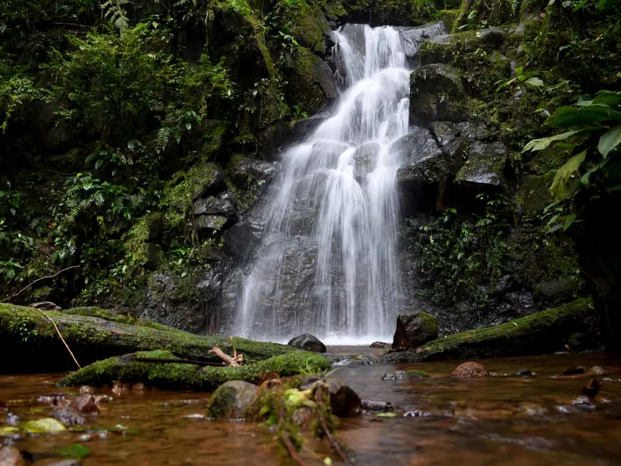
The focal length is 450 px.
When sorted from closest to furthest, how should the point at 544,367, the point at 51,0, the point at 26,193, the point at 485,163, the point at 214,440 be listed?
the point at 214,440 < the point at 544,367 < the point at 485,163 < the point at 26,193 < the point at 51,0

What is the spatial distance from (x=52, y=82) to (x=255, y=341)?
9.39m

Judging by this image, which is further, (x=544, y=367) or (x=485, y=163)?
(x=485, y=163)

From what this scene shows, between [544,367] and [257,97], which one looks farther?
[257,97]

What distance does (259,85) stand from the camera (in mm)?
11284

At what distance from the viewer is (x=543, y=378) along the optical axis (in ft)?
10.6

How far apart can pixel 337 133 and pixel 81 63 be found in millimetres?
6076

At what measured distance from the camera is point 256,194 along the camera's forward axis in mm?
9989

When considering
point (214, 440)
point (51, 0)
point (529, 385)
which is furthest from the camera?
point (51, 0)

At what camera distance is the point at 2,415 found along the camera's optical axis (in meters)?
2.18

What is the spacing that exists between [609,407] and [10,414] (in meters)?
2.92

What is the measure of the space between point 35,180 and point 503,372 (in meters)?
10.2

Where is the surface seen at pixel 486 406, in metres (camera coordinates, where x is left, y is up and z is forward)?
(-0.89, -0.88, 2.30)

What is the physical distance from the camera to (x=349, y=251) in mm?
8685

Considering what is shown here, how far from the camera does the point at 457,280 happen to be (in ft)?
25.6

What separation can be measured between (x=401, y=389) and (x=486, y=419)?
1.01 meters

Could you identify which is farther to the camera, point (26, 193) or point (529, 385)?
point (26, 193)

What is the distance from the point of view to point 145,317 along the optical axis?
26.5 feet

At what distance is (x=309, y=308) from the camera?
8.05 meters

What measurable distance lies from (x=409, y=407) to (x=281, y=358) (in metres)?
0.96

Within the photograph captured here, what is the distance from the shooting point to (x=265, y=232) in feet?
30.7

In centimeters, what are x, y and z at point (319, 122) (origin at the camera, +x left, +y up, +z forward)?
(-24, 293, 1192)

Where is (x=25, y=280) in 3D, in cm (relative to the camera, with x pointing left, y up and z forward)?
(545, -91, 843)
